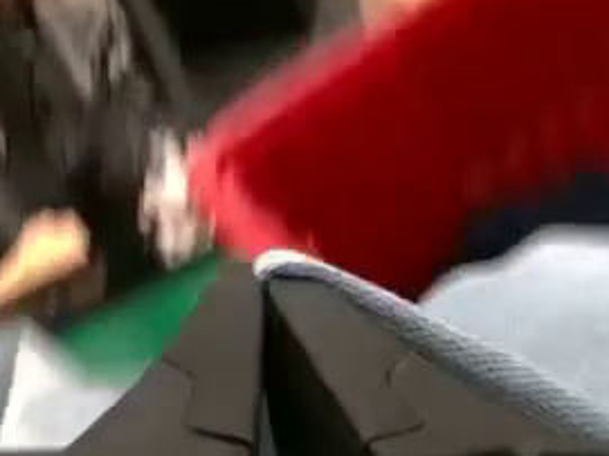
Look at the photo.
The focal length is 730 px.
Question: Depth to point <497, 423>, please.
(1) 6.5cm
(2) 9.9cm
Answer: 1

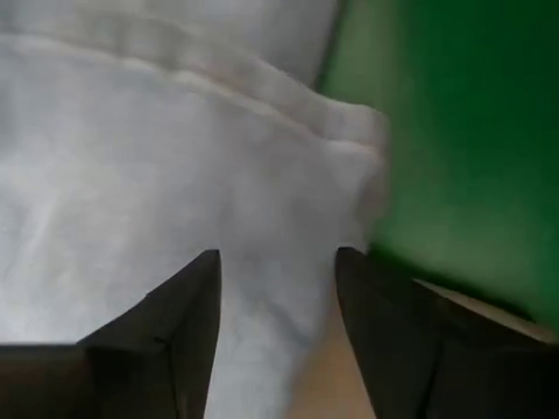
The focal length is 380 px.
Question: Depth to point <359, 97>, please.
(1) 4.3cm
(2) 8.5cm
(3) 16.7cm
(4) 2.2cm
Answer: 3

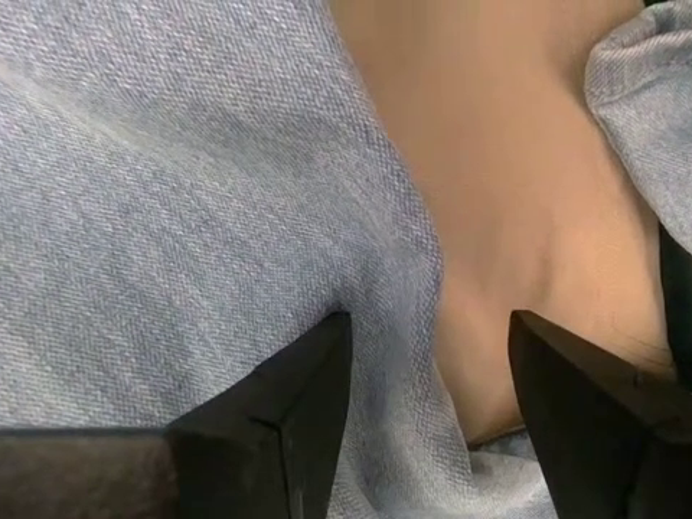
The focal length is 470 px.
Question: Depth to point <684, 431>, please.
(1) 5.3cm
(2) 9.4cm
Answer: 1

